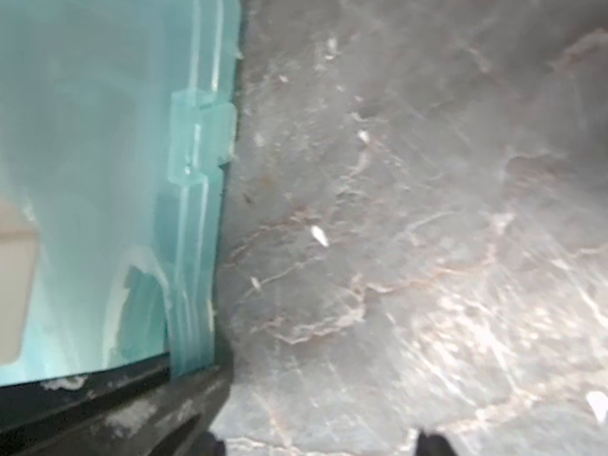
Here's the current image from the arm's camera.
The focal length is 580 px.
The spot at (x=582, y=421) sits 6 inches from the camera.
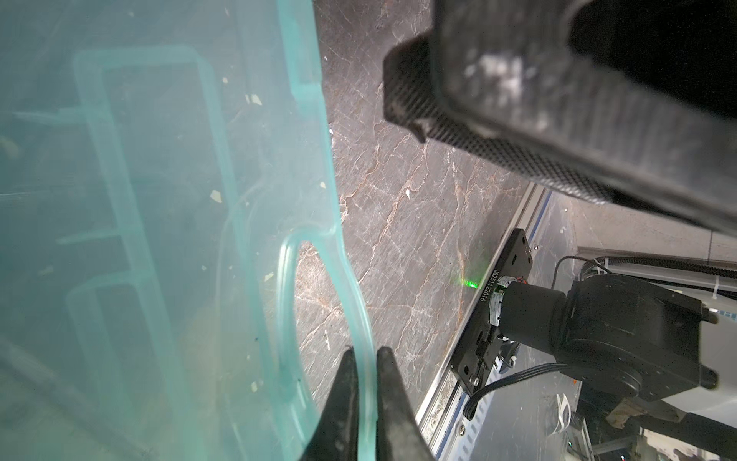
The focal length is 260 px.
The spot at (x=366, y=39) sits 7 inches from the camera.
